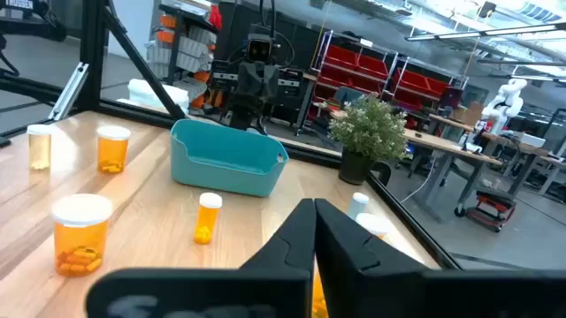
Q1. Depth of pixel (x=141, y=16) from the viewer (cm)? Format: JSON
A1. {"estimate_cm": 410.8}

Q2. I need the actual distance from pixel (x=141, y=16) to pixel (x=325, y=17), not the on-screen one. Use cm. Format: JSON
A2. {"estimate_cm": 278.3}

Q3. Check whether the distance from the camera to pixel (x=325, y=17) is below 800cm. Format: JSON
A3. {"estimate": true}

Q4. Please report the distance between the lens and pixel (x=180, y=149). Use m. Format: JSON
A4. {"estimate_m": 0.443}

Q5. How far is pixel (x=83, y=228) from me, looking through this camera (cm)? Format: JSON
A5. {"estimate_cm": 24.6}

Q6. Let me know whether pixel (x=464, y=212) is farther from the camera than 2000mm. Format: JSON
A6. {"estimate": true}

